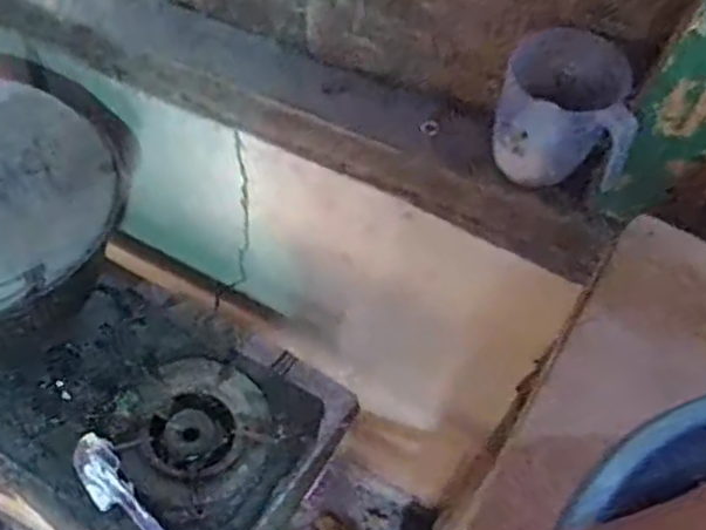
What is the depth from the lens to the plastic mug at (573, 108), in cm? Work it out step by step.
Edge pixels: (558, 26), (558, 184)
Actual size across the line of sight: about 17.7 cm
Size in the image = 184 - 26 = 158 px
Focal length: about 720 px
Depth = focal length * actual size / size in the image = 720 * 17.7 / 158 = 80.7 cm
